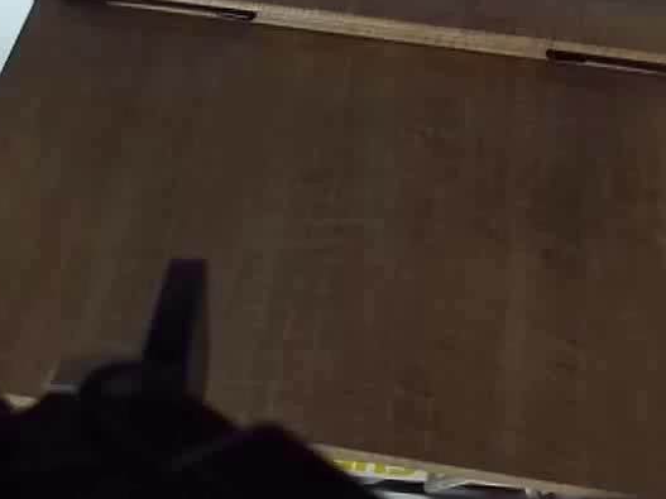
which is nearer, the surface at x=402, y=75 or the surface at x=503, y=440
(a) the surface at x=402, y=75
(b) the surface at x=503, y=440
b
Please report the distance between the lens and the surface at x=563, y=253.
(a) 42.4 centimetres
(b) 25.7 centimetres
a
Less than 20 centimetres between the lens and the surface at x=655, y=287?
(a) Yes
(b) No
b
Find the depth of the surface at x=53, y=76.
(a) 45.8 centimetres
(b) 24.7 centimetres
a
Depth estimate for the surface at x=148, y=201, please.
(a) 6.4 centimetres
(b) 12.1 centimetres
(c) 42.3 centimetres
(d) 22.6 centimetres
c
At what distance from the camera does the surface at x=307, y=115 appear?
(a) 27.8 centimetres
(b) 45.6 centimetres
b
